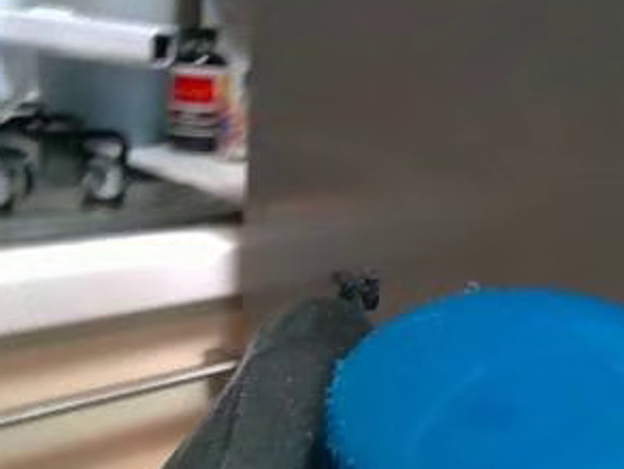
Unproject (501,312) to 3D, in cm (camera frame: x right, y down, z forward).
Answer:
(1.6, 0.7, 7.2)

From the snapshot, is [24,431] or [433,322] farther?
[24,431]

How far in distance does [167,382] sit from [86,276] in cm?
10.3

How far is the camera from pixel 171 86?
0.95 metres

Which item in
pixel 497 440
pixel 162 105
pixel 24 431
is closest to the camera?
pixel 497 440

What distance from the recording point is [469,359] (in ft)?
0.22

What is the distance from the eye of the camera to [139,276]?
1.882ft

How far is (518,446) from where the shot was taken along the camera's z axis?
59 mm

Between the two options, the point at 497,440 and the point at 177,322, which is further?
the point at 177,322

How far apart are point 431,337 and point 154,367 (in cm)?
55.9

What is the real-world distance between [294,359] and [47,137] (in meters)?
0.81

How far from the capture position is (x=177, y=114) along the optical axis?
94.9 centimetres

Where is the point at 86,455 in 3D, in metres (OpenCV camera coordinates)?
(-0.148, 0.147, 0.597)

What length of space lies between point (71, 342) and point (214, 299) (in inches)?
3.89

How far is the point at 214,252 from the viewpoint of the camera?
60.5 centimetres

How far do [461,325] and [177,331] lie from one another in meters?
0.55

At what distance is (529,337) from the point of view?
0.226 feet

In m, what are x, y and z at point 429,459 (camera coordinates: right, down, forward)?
(0.008, 0.016, 0.059)

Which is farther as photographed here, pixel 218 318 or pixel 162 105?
pixel 162 105

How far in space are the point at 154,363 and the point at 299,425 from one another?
0.56 metres

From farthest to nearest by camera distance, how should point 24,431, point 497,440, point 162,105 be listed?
point 162,105
point 24,431
point 497,440

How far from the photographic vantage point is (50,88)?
0.92 meters

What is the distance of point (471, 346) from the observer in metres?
0.07
